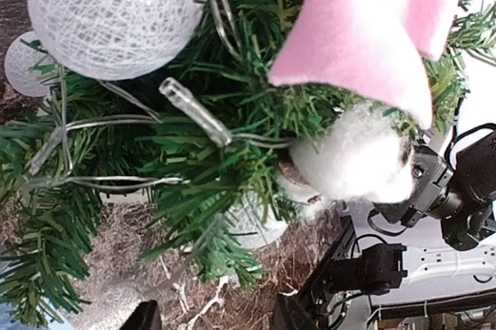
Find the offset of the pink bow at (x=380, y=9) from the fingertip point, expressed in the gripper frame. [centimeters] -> right by 3.6 centimeters, up by 8.9 centimeters, forward by 0.8 centimeters
